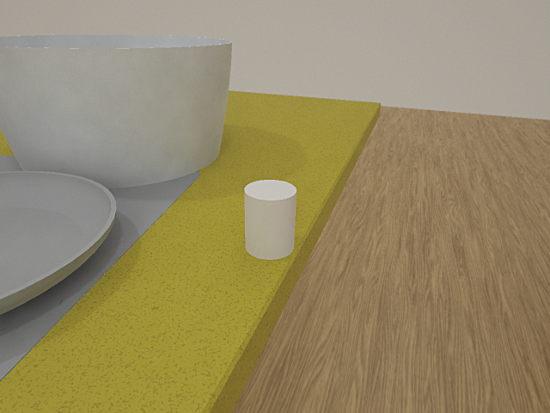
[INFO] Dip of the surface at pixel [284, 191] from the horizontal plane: 0 deg
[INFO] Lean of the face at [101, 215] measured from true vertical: 46 deg
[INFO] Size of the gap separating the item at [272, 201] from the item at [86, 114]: 12.4 cm
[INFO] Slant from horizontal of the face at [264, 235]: 90 deg
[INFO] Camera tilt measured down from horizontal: 26 deg
